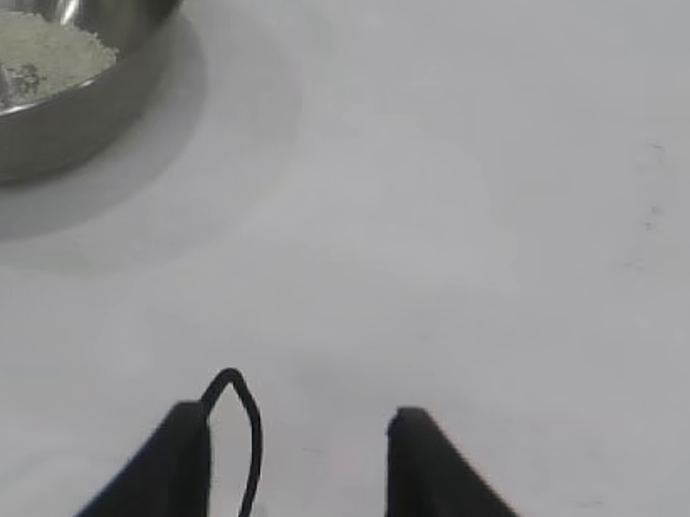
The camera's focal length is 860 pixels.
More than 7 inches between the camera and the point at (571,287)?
Yes
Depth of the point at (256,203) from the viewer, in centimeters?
It's about 36.6 centimeters away.
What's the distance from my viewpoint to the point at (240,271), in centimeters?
The point at (240,271) sits about 34.7 centimeters away.
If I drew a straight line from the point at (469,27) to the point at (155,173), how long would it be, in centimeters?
About 17.7 centimeters apart.
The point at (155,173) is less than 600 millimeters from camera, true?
Yes
